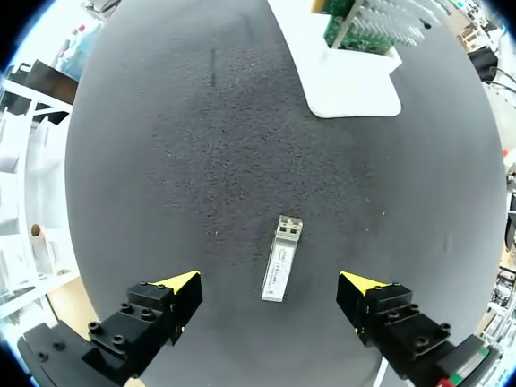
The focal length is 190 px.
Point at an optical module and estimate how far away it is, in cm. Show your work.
Position in the image: (279, 258)
Endpoints: (269, 256), (292, 262)
Apparent size = sqrt((292 - 269)^2 + (262 - 256)^2) = 24 px
Real size: about 1.4 cm
Distance = focal length * real size / apparent size = 190 * 1.4 / 24 = 11.1 cm
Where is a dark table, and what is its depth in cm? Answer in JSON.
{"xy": [171, 166], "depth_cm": 11.2}
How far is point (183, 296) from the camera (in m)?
0.088
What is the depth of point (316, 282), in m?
0.120
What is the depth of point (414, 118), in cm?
11.6
